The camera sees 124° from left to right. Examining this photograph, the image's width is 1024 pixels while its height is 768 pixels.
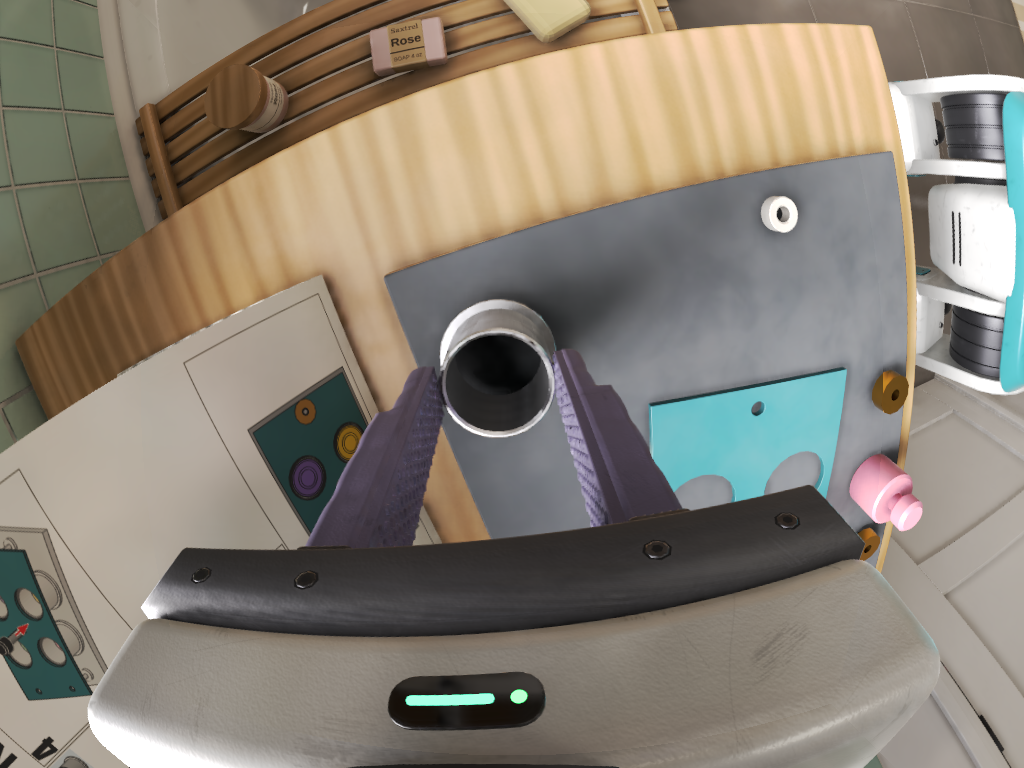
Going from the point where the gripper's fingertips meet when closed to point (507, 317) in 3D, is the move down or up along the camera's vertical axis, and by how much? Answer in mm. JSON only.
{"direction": "up", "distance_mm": 30}

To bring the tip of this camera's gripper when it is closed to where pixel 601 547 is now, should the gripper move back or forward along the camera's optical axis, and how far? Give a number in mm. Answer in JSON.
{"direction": "back", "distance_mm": 136}

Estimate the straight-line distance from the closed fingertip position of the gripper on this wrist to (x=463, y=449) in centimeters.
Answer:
8.2

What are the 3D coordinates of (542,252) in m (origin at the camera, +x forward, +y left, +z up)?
(0.235, -0.016, 0.067)

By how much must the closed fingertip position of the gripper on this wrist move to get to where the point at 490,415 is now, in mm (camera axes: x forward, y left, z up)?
(20, 4, -15)

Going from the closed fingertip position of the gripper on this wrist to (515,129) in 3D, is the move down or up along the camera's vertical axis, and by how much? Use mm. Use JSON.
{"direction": "up", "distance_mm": 132}

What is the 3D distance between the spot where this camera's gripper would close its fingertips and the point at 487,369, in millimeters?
51

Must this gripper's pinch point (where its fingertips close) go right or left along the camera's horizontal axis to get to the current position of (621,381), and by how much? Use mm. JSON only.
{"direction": "right", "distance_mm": 69}

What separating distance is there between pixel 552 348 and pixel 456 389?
0.175 ft

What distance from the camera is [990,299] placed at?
342mm

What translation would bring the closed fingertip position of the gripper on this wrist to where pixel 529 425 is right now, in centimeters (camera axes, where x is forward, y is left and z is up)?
(0.2, -1.4, -1.9)

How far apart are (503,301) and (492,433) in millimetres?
66

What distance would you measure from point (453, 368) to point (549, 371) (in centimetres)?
5.6

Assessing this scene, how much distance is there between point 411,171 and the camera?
229mm

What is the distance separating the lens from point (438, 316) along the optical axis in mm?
247

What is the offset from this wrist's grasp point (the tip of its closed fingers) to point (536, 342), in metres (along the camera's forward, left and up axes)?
(-0.011, -0.017, 0.017)

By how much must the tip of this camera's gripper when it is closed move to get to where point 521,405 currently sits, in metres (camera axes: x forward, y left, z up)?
(0.024, -0.011, -0.011)

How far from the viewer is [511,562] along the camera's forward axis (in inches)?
2.82

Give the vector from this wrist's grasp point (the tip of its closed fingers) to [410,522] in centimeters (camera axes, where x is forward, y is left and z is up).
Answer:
(-7.9, 2.2, -4.0)

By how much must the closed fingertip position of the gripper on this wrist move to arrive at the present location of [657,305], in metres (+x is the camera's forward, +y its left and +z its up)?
(0.039, -0.086, 0.042)
